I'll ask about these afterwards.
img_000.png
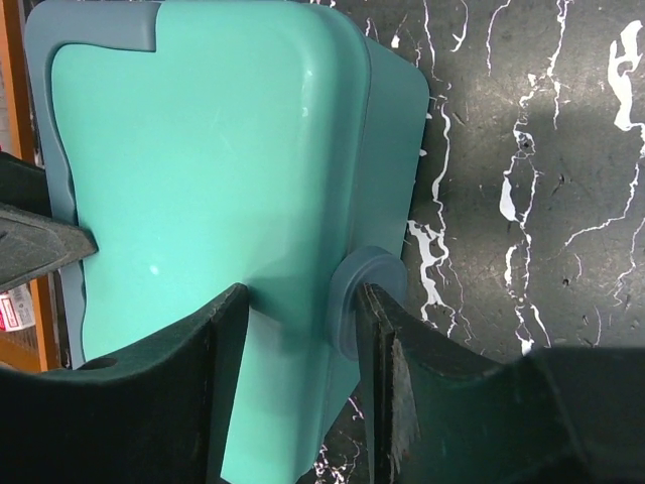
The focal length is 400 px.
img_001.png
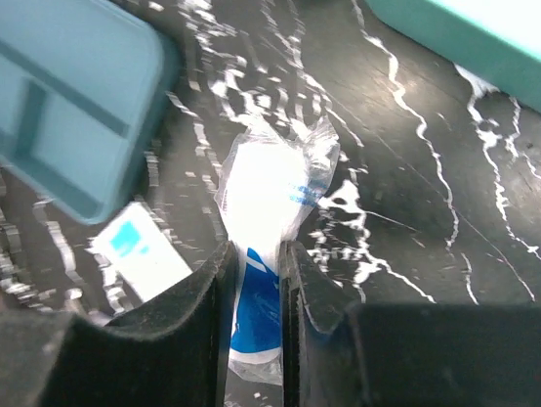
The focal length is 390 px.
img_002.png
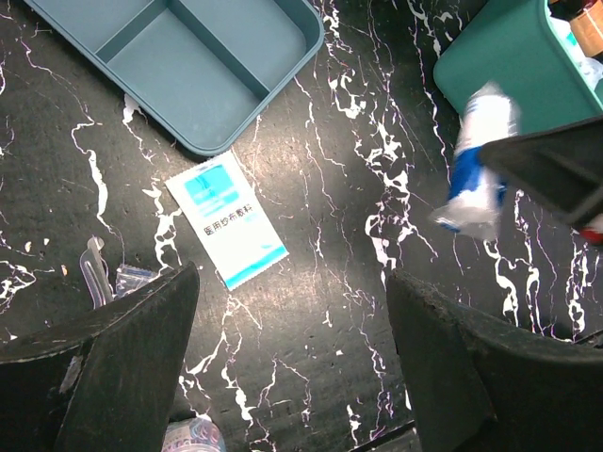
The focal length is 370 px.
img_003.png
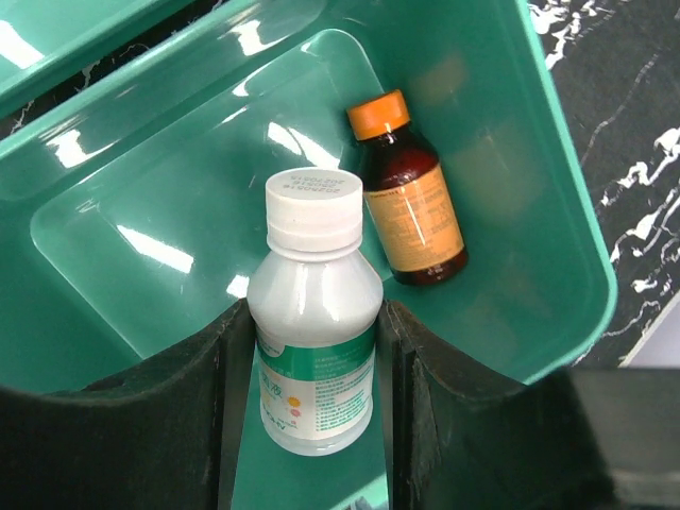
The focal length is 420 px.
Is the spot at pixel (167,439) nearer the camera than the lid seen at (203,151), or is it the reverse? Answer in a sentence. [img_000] The spot at pixel (167,439) is closer.
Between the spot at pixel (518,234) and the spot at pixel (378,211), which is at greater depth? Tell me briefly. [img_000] The spot at pixel (518,234), I'd say.
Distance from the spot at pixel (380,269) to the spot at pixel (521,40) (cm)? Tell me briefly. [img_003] About 16.3 cm, straight-line.
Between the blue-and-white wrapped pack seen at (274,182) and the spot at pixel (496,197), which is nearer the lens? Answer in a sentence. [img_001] That would be the blue-and-white wrapped pack seen at (274,182).
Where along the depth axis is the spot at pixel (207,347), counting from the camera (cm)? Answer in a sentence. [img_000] That's 9.2 cm.
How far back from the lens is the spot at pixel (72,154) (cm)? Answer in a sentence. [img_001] It's roughly 32.2 cm from the lens.
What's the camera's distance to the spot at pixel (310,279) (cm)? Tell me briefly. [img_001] Roughly 10.0 cm.
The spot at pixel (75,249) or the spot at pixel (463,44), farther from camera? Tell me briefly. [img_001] The spot at pixel (75,249).
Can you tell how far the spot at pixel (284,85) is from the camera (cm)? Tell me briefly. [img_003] Roughly 21.9 cm from the viewpoint.
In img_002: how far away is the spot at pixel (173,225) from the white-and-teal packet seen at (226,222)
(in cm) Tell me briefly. Approximately 4.2 cm.
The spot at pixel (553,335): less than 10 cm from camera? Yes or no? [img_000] No
